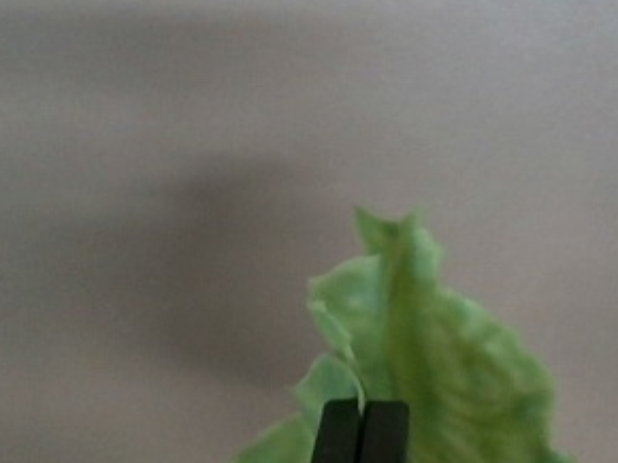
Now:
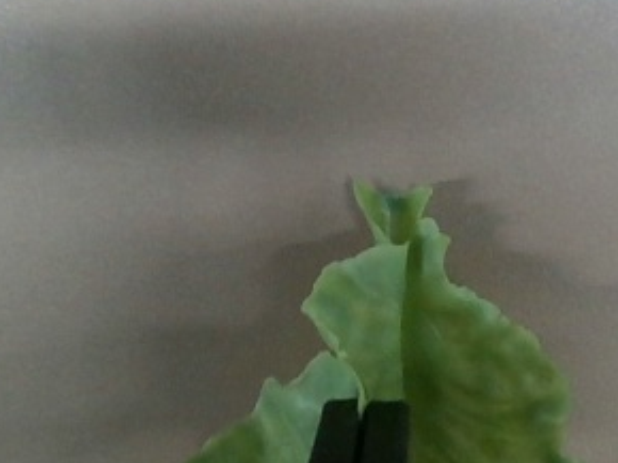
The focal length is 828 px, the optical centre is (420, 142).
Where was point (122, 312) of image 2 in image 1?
[209, 224]
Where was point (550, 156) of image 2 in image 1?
[484, 166]
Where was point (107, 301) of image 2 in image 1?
[201, 216]
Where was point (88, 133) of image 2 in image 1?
[213, 111]
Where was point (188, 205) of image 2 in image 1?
[265, 164]
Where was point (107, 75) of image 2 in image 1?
[232, 79]
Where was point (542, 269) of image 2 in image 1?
[468, 232]
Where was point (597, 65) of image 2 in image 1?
[518, 119]
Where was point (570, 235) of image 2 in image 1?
[487, 214]
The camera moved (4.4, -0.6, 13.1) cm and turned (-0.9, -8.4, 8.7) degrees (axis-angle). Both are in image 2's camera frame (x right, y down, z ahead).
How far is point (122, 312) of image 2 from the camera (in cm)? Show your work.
Match in image 1: (209, 224)
Lens distortion: small
With the camera's turn undone = (209, 224) rotated by (0.9, 8.4, -8.7) degrees = (348, 230)
Shift in x = 348 − 122 = 226 px
Pixels from centre = 348 − 420 = -72 px
Depth = (focal length × move right − pixels from centre × move ahead) ÷ shift = (828 × 4.4 − (-72) × 13.1) ÷ 226 = (3643.2 − (-943.2)) ÷ 226 = 4586.4 ÷ 226 = 20.3 cm
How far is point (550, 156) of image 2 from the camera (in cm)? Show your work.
Match in image 1: (484, 166)
Lens distortion: small
With the camera's turn undone = (484, 166) rotated by (0.9, 8.4, -8.7) degrees = (610, 134)
Shift in x = 610 − 550 = 60 px
Pixels from centre = 610 − 420 = 190 px
Depth = (focal length × move right − pixels from centre × move ahead) ÷ shift = (828 × 4.4 − 190 × 13.1) ÷ 60 = (3643.2 − 2489) ÷ 60 = 1154.2 ÷ 60 = 19.2 cm
